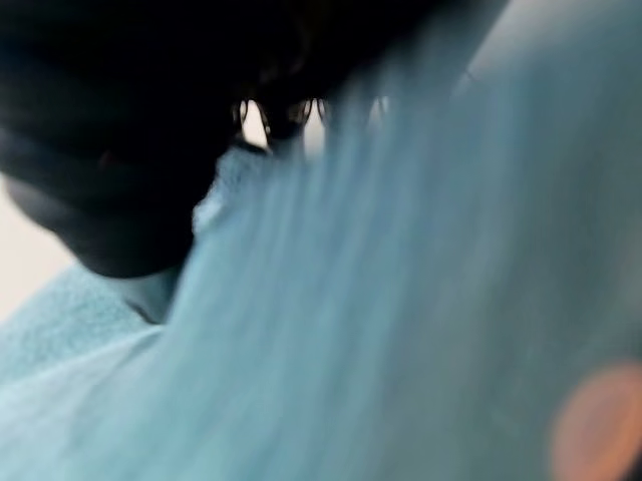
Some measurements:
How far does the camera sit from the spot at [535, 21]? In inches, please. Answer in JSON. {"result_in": 4.8}
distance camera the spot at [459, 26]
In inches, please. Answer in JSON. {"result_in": 5.0}
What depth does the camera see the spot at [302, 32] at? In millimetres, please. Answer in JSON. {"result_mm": 71}
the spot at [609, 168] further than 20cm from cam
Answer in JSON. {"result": false}
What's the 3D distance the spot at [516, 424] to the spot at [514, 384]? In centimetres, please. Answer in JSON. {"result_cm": 2.3}
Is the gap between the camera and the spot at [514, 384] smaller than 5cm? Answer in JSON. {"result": false}
